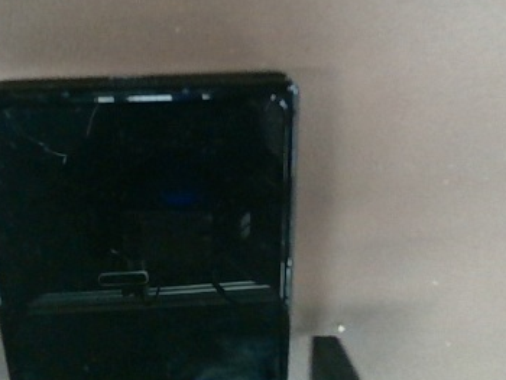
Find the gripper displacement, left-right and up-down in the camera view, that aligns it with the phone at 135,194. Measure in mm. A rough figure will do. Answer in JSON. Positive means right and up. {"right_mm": -2, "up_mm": 55}
